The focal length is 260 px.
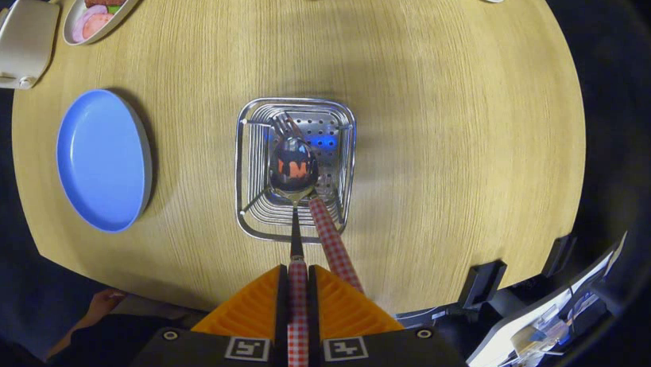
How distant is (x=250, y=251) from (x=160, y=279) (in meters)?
0.18

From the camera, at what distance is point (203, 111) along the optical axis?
247 mm

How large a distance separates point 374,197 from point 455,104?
145 mm

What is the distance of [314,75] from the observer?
0.780 ft

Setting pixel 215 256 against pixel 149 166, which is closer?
pixel 149 166

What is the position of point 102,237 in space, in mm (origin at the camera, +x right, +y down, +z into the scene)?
(-352, 111, 297)

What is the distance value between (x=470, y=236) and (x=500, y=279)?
0.346ft

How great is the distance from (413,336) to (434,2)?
34.4cm

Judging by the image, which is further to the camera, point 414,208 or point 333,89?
point 414,208

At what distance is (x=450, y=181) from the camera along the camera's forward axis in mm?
263

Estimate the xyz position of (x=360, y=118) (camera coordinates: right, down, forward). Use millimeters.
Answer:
(35, -73, 248)

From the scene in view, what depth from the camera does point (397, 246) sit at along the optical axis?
0.922 ft

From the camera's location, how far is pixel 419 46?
22.9 cm

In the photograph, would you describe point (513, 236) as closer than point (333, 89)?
No

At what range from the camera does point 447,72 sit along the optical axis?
23.5cm

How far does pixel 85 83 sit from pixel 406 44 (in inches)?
17.51

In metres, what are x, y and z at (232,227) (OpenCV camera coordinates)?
(-0.104, 0.058, 0.279)

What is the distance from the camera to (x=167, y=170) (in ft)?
0.86

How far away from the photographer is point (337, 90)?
0.24 meters

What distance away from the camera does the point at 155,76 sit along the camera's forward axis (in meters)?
0.24

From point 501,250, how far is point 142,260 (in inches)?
20.11
